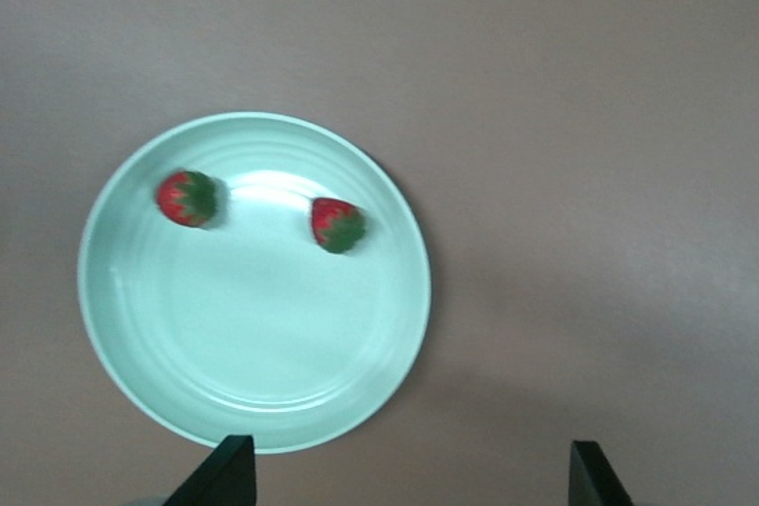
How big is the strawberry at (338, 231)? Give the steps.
Physical span ≈ 3.0 cm
Edge pixels: (338, 199), (338, 252)
Span in pixels = 252 - 199 = 53 px
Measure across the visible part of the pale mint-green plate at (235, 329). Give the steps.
Physical span ≈ 19.9 cm
Edge pixels: (81, 256), (429, 307)
Span in pixels = sqrt((429 - 81)^2 + (307 - 256)^2) = 352 px
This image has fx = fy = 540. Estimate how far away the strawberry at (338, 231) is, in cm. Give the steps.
Distance = focal length * physical span / span in pixels = 540 * 3.0 / 53 = 30.6 cm
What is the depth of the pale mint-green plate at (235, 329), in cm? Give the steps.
Distance = focal length * physical span / span in pixels = 540 * 19.9 / 352 = 30.5 cm
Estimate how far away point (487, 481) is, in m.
0.358
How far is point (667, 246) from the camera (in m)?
0.343
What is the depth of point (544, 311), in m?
0.345
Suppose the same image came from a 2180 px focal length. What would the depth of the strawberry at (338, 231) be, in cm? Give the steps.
Distance = focal length * physical span / span in pixels = 2180 * 3.0 / 53 = 123.4 cm
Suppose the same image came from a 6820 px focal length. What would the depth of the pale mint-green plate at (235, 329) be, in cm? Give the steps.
Distance = focal length * physical span / span in pixels = 6820 * 19.9 / 352 = 385.6 cm
